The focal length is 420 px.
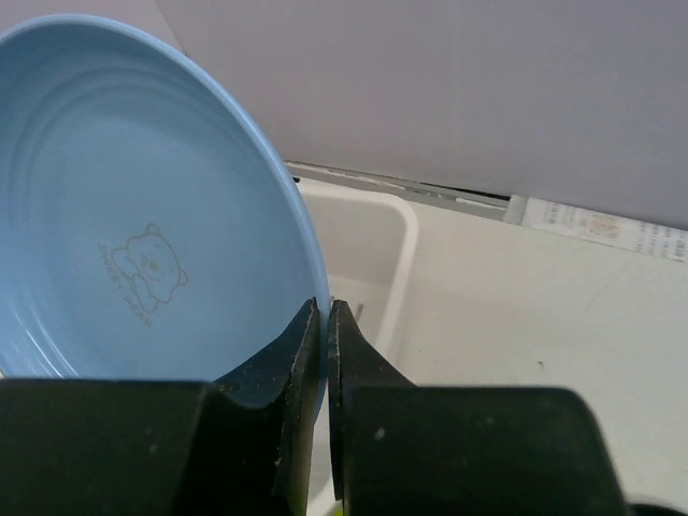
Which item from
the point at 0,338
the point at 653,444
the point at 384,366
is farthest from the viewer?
the point at 653,444

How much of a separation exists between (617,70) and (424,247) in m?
0.270

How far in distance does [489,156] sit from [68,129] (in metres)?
0.473

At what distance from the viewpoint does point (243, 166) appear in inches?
6.08

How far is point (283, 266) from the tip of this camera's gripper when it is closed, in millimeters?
25

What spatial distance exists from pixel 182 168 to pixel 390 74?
39.2 centimetres

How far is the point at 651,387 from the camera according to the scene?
404 mm

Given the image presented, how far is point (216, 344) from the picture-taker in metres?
0.180

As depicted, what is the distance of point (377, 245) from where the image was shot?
0.431 metres

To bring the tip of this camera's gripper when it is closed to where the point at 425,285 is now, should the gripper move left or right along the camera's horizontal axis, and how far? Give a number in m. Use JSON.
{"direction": "right", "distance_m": 0.105}

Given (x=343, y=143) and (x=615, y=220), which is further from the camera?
(x=343, y=143)

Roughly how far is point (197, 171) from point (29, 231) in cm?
10.5

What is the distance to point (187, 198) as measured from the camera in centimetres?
16.7

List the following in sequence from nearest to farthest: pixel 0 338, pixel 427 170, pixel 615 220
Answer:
pixel 0 338, pixel 615 220, pixel 427 170

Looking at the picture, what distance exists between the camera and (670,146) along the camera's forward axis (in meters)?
0.417

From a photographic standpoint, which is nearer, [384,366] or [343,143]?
[384,366]

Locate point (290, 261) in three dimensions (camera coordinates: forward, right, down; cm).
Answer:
(15.7, -2.0, -0.1)

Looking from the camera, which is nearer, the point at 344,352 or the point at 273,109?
the point at 344,352

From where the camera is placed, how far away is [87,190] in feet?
0.602

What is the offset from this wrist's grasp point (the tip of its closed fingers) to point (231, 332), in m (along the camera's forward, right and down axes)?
(0.027, -0.041, 0.012)

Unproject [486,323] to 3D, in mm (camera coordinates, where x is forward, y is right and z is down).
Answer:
(474, 160, 66)

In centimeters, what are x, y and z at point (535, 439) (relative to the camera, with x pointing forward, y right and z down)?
(3.2, 1.5, 1.3)

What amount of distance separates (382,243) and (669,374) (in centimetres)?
30.8

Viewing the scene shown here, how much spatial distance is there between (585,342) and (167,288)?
1.394ft

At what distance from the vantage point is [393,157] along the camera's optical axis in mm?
609

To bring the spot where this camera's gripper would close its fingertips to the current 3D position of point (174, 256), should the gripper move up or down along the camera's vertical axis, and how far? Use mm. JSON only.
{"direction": "up", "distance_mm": 20}

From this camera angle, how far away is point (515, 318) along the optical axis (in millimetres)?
470
